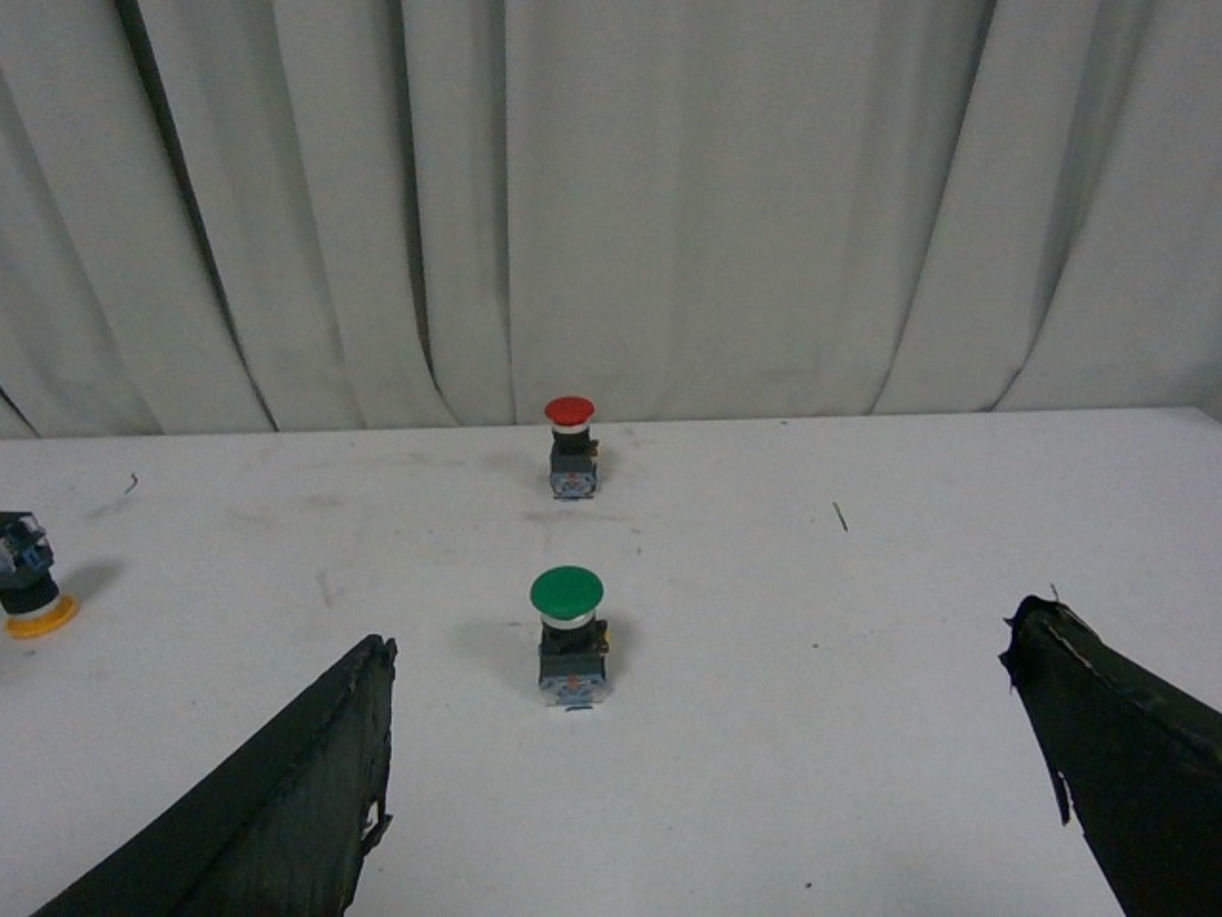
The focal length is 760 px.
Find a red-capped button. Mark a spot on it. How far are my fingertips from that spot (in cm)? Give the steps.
Where the fingertips would meet: at (671, 638), depth: about 10.0 cm
Red-capped button: at (566, 411), depth: about 57.4 cm
Forward = object depth - fingertip depth = 57.4 - 10.0 = 47.4 cm
Right of the fingertips: about -4.3 cm
Down from the fingertips: about -6.5 cm
Straight-line distance = sqrt(forward^2 + right^2 + down^2) = sqrt(47.4^2 + (-4.3)^2 + (-6.5)^2) = 48.0 cm
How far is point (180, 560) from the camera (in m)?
0.55
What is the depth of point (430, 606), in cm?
50.1
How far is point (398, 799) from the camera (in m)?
0.38
